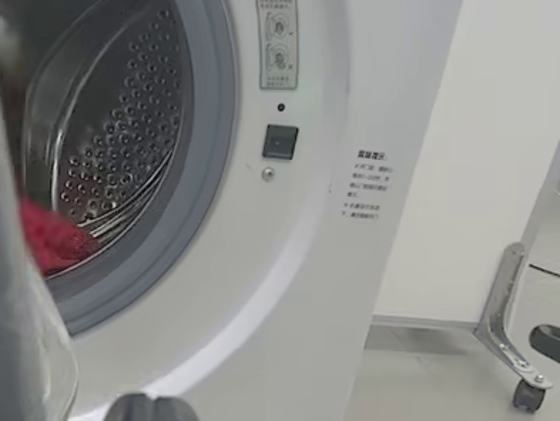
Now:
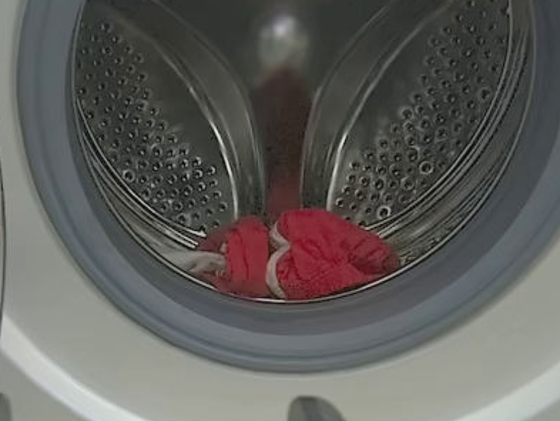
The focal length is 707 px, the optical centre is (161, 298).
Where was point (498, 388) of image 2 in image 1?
[172, 356]
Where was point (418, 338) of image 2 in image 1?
[97, 315]
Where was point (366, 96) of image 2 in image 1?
[76, 97]
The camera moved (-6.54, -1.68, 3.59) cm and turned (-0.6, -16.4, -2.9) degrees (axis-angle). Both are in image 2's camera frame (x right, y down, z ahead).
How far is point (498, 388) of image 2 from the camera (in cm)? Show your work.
Same point in image 1: (172, 356)
Lens distortion: small
Without the rotation = (172, 356) rotated by (0.6, 16.4, 2.9) degrees = (378, 357)
Disparity in x = 378 - 498 = -120 px
Pixels from centre = 378 - 161 = 217 px
Depth = (focal length · move right - pixels from centre · move ahead) / disparity = (707 · (-6.54) - 217 · 3.59) / (-120) = (-4623.78 - 779.03) / (-120) = -5402.81 / (-120) = 45.0 cm
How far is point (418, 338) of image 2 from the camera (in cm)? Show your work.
Same point in image 1: (97, 315)
Lens distortion: small
Without the rotation = (97, 315) rotated by (0.6, 16.4, 2.9) degrees = (301, 310)
Disparity in x = 301 - 418 = -117 px
Pixels from centre = 301 - 161 = 140 px
Depth = (focal length · move right - pixels from centre · move ahead) / disparity = (707 · (-6.54) - 140 · 3.59) / (-117) = (-4623.78 - 502.6) / (-117) = -5126.38 / (-117) = 43.8 cm
